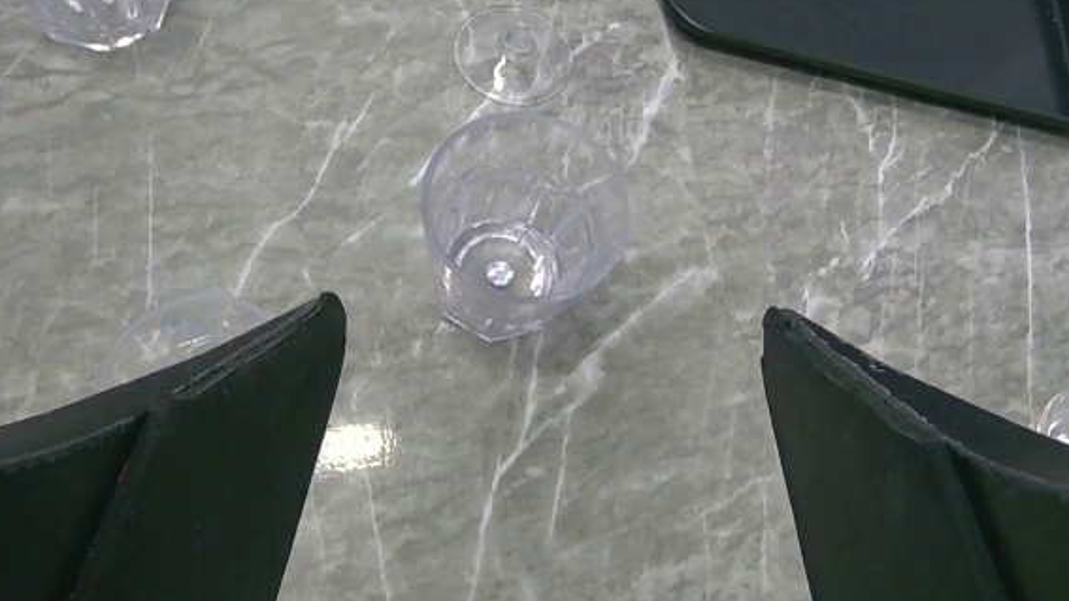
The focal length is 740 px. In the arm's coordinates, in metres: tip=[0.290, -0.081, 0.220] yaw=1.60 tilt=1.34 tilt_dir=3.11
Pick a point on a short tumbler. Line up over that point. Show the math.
Short tumbler: at (526, 198)
Going straight down, the gripper lands at: (453, 467)
Offset right in the picture ≈ 0.025 m
Offset up in the picture ≈ 0.135 m
Picture right, in the arm's axes = (cos(yaw), sin(yaw)) = (cos(1.60), sin(1.60)) = (-0.029, 1.000)
Picture up, in the arm's axes = (-sin(yaw), cos(yaw)) = (-1.000, -0.029)
Move = offset right × picture right + offset up × picture up = 0.025 × (-0.029, 1.000) + 0.135 × (-1.000, -0.029) = (-0.136, 0.021) m
New position = tip + move = (0.290, -0.081) + (-0.136, 0.021) = (0.154, -0.060) m
Length of the move = √((-0.136)² + 0.021²) = 0.138 m
Already lined up (within 0.02 m)? 0.138 ≥ 0.02, so no
